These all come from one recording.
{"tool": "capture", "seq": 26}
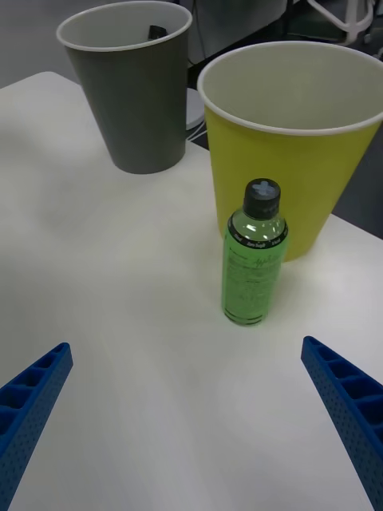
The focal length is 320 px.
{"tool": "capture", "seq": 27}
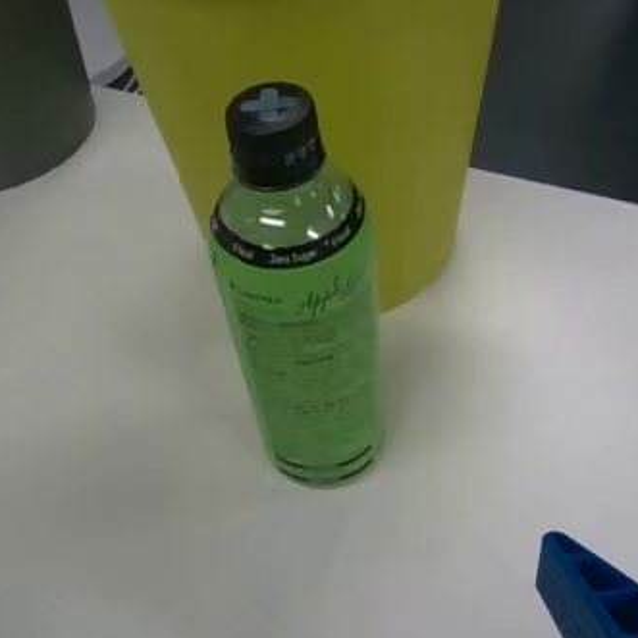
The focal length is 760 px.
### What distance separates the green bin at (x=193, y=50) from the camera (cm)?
30.7 cm.

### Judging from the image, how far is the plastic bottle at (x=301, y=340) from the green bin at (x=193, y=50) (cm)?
12.6 cm.

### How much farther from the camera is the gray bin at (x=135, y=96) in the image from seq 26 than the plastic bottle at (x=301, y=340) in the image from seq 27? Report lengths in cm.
19.1 cm.

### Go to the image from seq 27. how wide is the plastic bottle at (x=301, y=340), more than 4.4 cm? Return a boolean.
True

